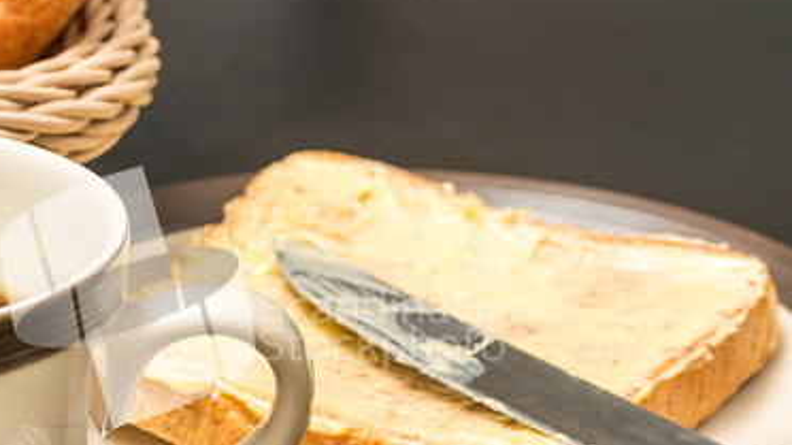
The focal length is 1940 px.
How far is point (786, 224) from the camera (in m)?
0.489
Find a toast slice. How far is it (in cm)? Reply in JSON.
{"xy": [499, 288], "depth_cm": 39.6}
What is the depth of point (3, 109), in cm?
37.4
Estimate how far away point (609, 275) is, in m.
0.404
